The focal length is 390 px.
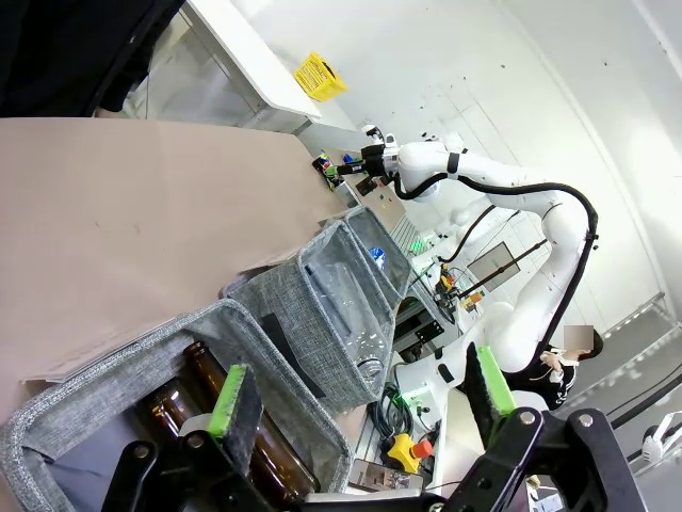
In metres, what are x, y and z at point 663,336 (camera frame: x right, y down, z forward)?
(2.778, 0.644, 2.467)

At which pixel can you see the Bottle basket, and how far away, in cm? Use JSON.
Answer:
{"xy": [97, 417], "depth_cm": 25.2}

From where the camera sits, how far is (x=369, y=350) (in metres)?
0.65

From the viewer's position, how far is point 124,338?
1.066 ft

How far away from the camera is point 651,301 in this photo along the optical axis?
2.84 meters

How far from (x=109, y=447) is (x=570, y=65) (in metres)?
3.56

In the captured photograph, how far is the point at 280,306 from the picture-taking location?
447 mm

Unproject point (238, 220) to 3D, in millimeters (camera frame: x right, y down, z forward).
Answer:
(-170, -68, 618)

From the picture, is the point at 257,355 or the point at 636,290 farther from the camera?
the point at 636,290

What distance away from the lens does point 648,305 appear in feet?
9.37

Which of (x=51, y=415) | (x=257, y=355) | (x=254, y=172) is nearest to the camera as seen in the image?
(x=51, y=415)

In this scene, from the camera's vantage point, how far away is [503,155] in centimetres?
297.3

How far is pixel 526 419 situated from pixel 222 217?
1.836 feet

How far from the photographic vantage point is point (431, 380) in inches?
38.71

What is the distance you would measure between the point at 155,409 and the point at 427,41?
3360 mm

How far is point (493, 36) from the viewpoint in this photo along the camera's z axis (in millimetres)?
2692

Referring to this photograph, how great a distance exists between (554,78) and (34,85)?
135.57 inches

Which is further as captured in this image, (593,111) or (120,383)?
(593,111)
